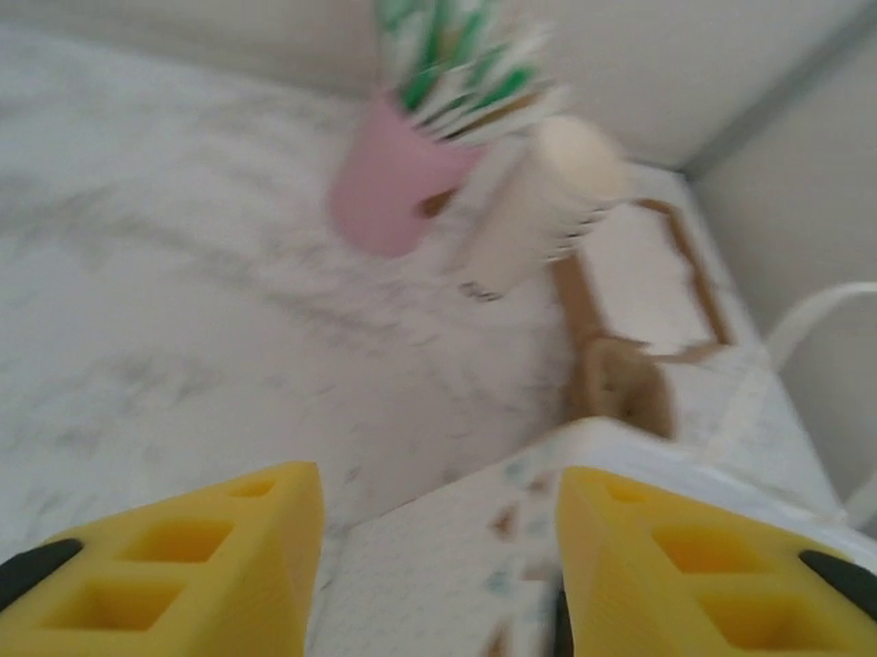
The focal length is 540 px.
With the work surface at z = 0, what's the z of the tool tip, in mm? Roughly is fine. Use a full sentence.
The tool tip's height over the work surface is 321 millimeters.
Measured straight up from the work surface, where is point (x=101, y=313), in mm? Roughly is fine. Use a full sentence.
Measured up from the work surface, point (x=101, y=313) is at 0 millimeters.
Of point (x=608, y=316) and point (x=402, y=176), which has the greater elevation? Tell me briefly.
The one that's higher is point (x=402, y=176).
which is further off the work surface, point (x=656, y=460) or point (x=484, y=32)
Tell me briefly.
The one that's higher is point (x=656, y=460).
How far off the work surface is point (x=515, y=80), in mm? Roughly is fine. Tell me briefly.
Point (x=515, y=80) is 219 millimeters above the work surface.
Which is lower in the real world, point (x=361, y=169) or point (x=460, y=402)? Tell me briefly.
Of point (x=361, y=169) and point (x=460, y=402), point (x=460, y=402) is lower.
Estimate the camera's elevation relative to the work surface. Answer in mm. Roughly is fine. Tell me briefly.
The lens's height over the work surface is 408 millimeters.
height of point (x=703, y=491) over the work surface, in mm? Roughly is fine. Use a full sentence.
Measured up from the work surface, point (x=703, y=491) is at 249 millimeters.
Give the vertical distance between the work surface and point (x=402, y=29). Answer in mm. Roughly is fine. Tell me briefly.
Point (x=402, y=29) is 207 millimeters above the work surface.
